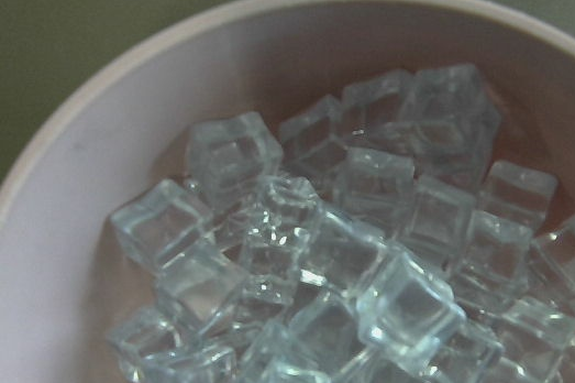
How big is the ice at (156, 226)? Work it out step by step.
True span ≈ 2.9 cm
Edge pixels: (123, 251), (196, 198)
Span in pixels = √((196 - 123)² + (251 - 198)²) = 90 px
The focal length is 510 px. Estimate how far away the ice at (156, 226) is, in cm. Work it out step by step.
Distance from the camera = focal length × true span / span in pixels = 510 × 2.9 / 90 = 16.4 cm
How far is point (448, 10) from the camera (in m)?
0.112
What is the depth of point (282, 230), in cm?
16.3
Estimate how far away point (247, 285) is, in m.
0.167
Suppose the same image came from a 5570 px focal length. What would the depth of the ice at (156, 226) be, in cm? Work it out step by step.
Distance from the camera = focal length × true span / span in pixels = 5570 × 2.9 / 90 = 179.5 cm
